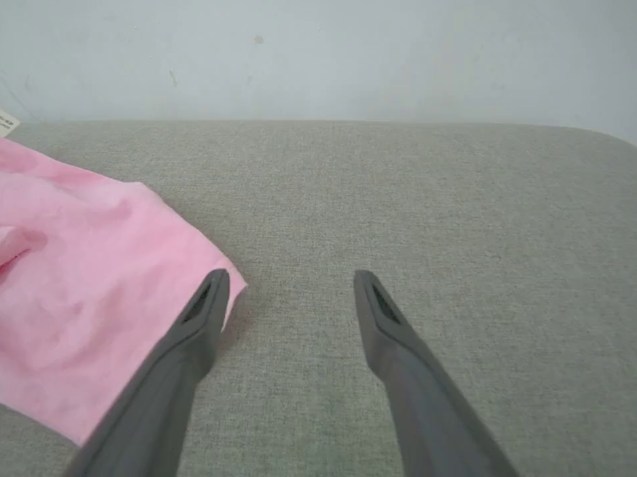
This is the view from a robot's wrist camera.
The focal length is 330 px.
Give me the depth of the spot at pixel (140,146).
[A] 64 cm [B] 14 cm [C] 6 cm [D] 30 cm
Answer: [D] 30 cm
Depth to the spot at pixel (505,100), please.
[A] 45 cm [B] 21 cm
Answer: [A] 45 cm
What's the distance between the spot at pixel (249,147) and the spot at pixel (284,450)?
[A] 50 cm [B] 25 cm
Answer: [B] 25 cm
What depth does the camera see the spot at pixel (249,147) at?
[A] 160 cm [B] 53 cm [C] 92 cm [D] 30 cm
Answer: [D] 30 cm
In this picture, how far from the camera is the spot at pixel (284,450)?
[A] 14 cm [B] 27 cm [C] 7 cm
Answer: [A] 14 cm
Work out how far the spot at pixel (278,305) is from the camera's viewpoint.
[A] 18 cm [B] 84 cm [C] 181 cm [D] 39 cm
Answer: [A] 18 cm
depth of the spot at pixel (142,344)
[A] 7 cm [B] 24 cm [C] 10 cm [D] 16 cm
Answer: [D] 16 cm
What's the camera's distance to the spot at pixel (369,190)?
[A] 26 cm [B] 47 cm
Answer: [A] 26 cm
